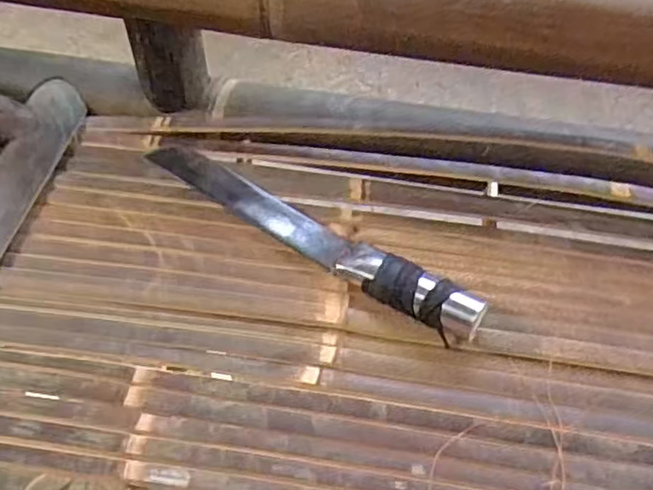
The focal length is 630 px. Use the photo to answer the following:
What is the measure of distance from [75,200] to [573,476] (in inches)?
17.32

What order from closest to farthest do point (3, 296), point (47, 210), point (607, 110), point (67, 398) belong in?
point (67, 398) < point (3, 296) < point (47, 210) < point (607, 110)

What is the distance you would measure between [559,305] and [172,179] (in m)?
0.335

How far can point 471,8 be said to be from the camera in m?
0.457

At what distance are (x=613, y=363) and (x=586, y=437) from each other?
0.061m

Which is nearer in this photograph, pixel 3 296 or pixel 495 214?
pixel 3 296

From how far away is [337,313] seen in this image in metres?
0.465

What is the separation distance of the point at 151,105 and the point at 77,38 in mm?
751

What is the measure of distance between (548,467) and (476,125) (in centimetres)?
29.4

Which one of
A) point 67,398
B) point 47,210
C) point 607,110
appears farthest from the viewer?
point 607,110

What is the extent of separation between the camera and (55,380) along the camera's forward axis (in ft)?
1.442

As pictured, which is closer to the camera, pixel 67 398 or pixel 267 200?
pixel 67 398

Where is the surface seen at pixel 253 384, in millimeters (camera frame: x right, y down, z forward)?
(-51, 97, 438)

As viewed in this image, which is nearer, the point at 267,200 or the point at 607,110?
the point at 267,200

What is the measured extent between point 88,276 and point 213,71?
763 millimetres

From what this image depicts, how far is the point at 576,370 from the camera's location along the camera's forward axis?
44.5 cm

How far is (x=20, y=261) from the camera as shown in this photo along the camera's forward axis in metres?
0.501

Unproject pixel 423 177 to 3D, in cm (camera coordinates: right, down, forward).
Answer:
(8.6, -6.0, 55.7)

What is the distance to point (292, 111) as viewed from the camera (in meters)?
0.583

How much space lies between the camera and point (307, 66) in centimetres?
117.1

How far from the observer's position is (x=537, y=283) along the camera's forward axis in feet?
1.597

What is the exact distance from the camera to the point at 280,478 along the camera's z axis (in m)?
0.402

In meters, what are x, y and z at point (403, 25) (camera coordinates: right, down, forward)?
(0.057, -0.163, 0.469)
